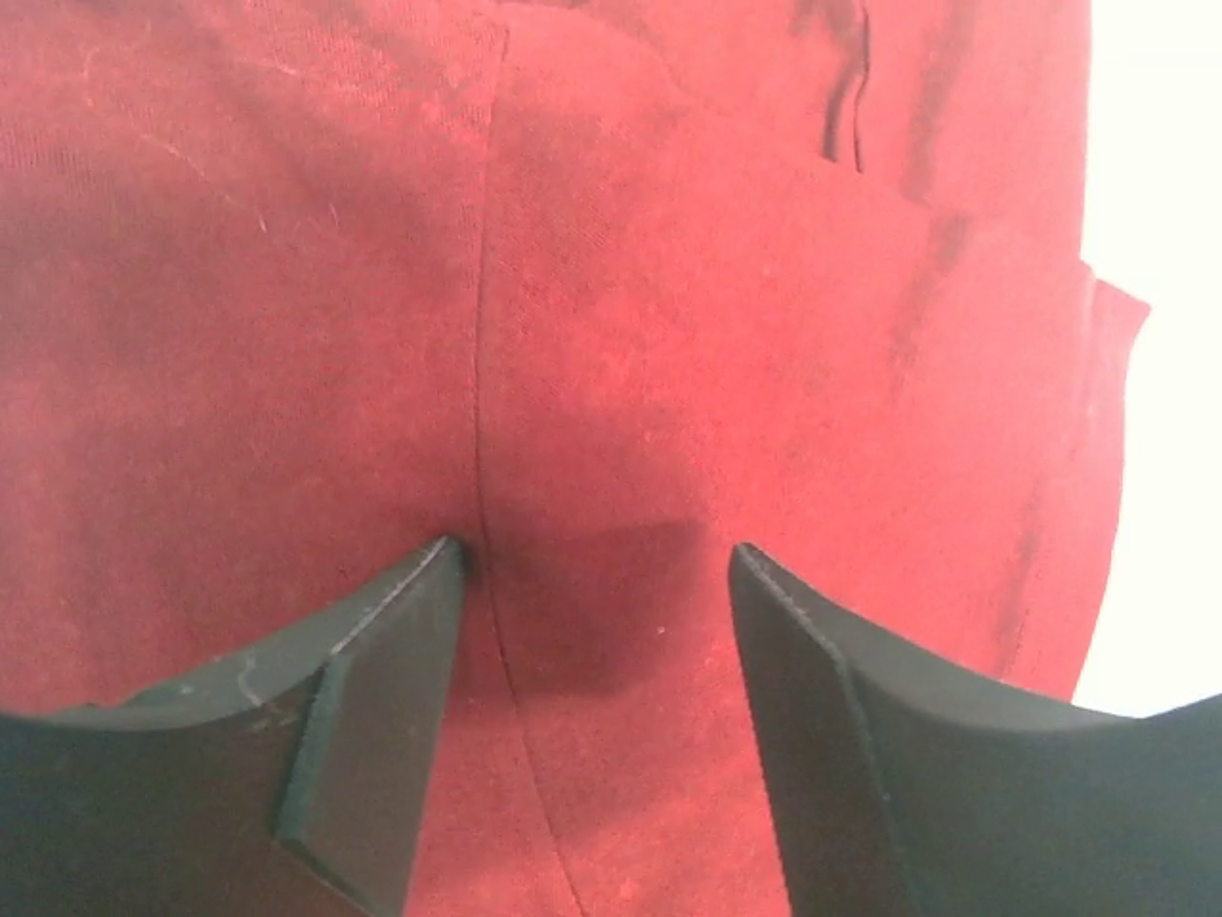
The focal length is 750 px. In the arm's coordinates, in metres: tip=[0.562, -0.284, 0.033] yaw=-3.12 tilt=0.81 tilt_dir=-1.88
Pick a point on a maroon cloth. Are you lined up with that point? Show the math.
Maroon cloth: pixel (608, 291)
Spot straight below the gripper: (580, 549)
Error right in the image ≈ 0.005 m
Error up in the image ≈ 0.052 m
Image right, in the arm's axes = (cos(yaw), sin(yaw)) = (cos(-3.12), sin(-3.12)) = (-1.000, -0.022)
Image up, in the arm's axes = (-sin(yaw), cos(yaw)) = (0.022, -1.000)
Move = error right × image right + error up × image up = 0.005 × (-1.000, -0.022) + 0.052 × (0.022, -1.000) = (-0.004, -0.052) m
Goal = tip + move = (0.562, -0.284) + (-0.004, -0.052) = (0.558, -0.336) m
Distance to move = √((-0.004)² + (-0.052)²) = 0.052 m
Lined up (within 0.02 m)? 0.052 ≥ 0.02, so no
